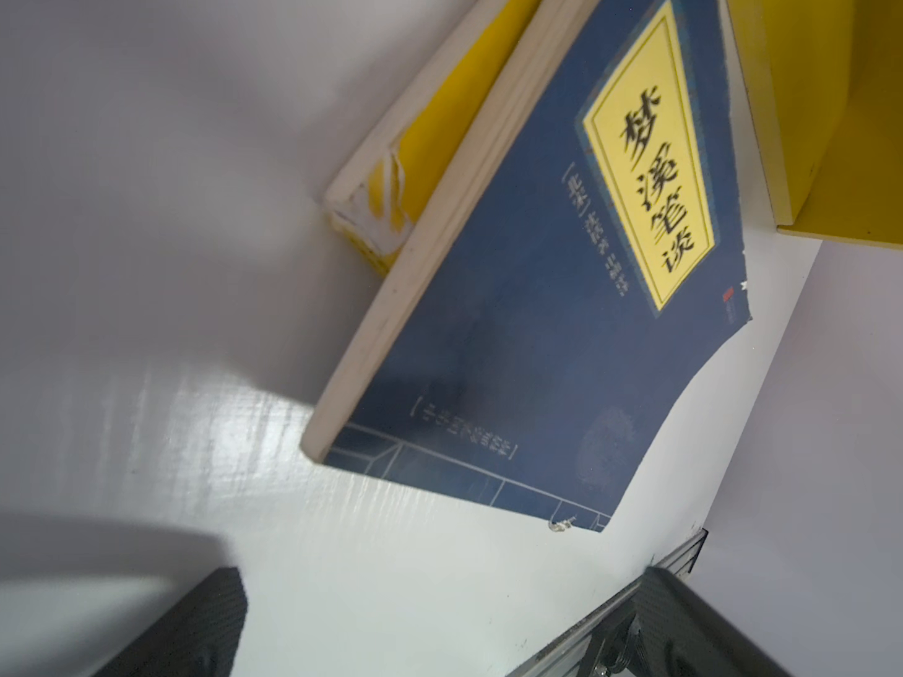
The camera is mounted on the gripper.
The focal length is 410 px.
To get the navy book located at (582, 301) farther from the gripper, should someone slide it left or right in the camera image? right
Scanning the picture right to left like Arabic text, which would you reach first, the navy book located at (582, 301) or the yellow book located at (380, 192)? the navy book
